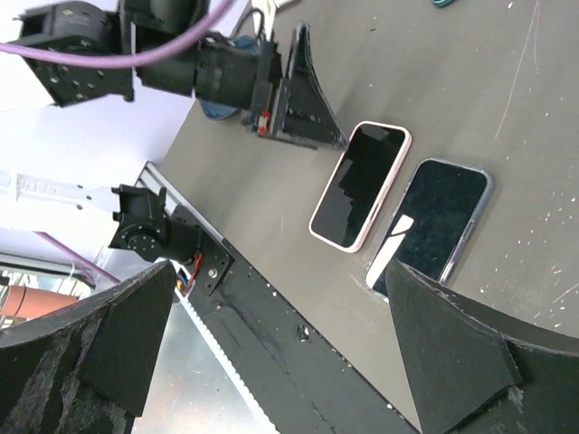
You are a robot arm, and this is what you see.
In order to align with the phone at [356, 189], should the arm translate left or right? right
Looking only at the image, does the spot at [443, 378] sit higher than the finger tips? no
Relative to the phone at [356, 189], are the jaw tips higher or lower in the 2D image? lower
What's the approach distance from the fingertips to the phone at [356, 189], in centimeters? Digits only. 20.8
